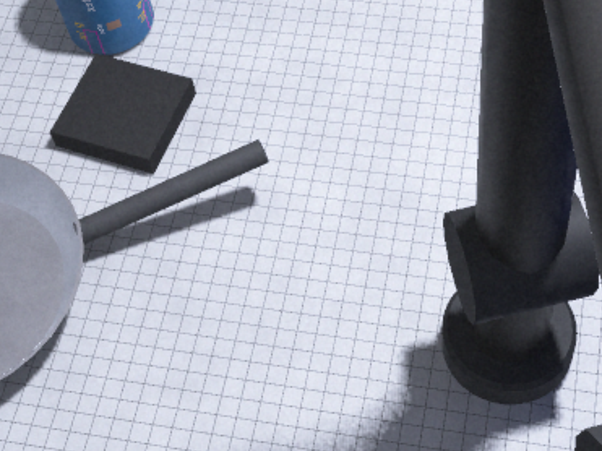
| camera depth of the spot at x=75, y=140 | 1066 millimeters |
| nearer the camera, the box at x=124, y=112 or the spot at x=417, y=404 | The spot at x=417, y=404 |
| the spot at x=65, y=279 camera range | 1009 millimeters |
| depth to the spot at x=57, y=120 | 1077 millimeters |
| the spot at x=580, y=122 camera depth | 409 millimeters |
